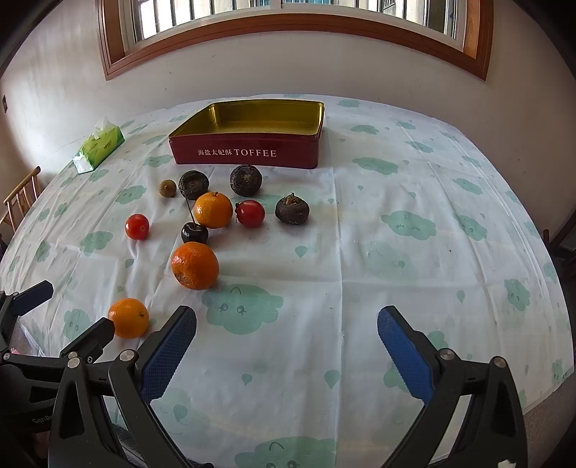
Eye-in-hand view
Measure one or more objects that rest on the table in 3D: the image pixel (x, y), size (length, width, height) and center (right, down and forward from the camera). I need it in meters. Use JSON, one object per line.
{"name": "orange fruit", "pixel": [194, 265], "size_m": [0.039, 0.030, 0.037], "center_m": [-0.075, 0.031, 0.171]}
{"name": "orange fruit", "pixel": [211, 210], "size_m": [0.036, 0.032, 0.034], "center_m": [-0.074, -0.020, 0.216]}
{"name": "red cherry tomato", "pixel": [250, 213], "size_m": [0.028, 0.019, 0.023], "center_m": [-0.037, -0.018, 0.221]}
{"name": "dark brown water chestnut", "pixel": [291, 209], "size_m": [0.033, 0.025, 0.022], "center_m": [0.004, -0.022, 0.224]}

